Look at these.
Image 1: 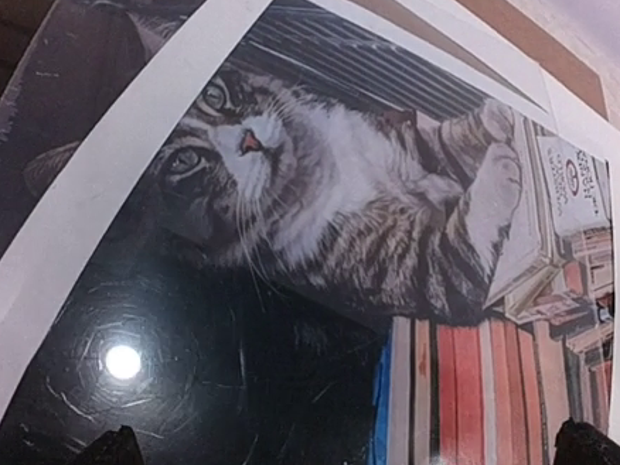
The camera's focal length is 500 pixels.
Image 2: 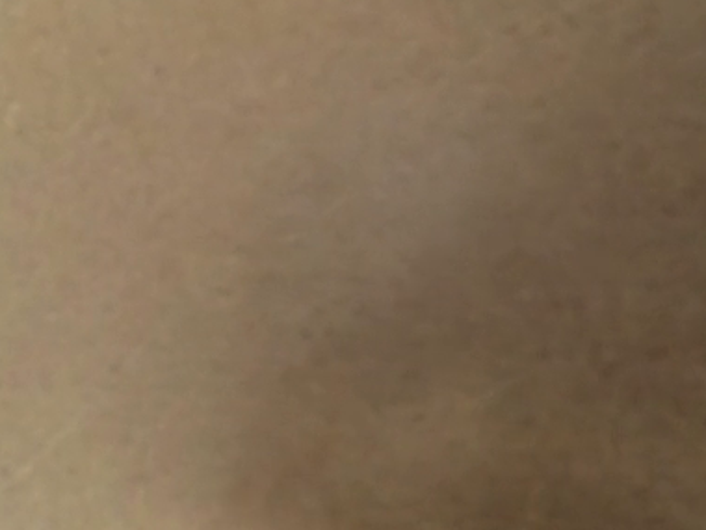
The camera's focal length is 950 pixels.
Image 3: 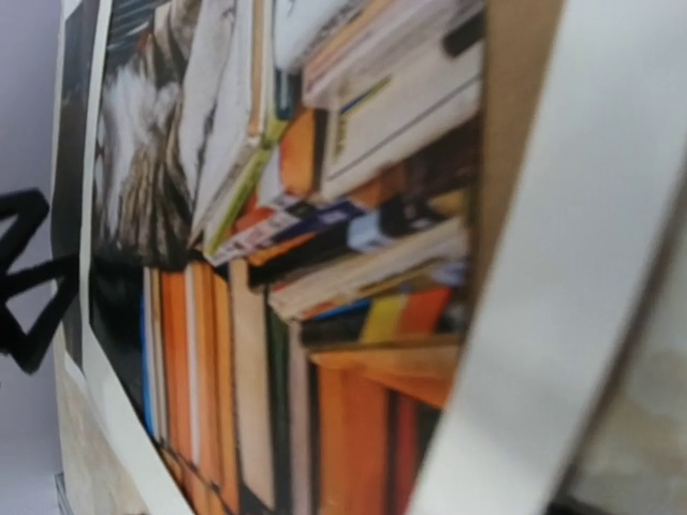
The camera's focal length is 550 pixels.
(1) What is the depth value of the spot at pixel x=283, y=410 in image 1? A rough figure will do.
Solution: 16 cm
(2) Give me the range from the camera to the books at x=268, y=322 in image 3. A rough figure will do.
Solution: 16 cm
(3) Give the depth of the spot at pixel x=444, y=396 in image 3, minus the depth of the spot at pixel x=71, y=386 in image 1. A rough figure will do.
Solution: -3 cm
